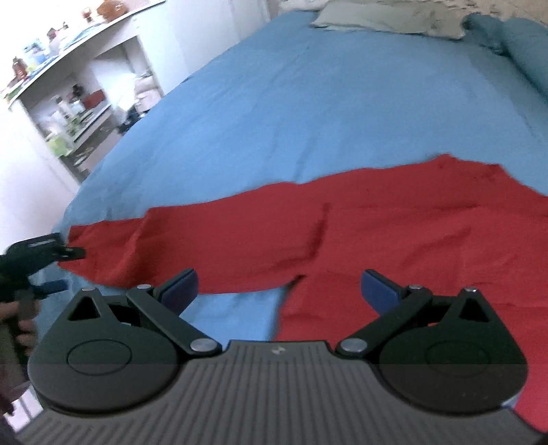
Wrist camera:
i need the depth for the spot at pixel (73, 239) Answer: 0.35 m
I'd like to know the distance between the spot at pixel (92, 294) and the pale pillow at (387, 17). Answer: 1.18 m
How far is the blue bed cover at (325, 102) from where the picture was taken? Answer: 0.47 m
What's the range from the camera to the red long-sleeved garment at (393, 233)? Answer: 0.26 m
